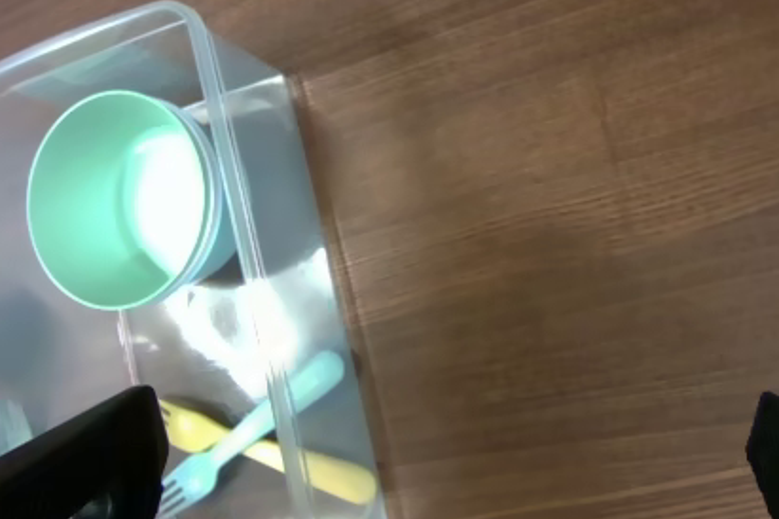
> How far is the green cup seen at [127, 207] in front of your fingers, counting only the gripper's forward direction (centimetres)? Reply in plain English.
Measured along the approach axis, the fingertips are short of the green cup seen at [127, 207] by 26.9 cm.
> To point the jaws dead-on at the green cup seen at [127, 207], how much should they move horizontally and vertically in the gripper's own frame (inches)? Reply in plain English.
In the gripper's own frame, pointing the fingers straight at the green cup seen at [127, 207] calls for a shift of 8.5 in left and 3.7 in down.
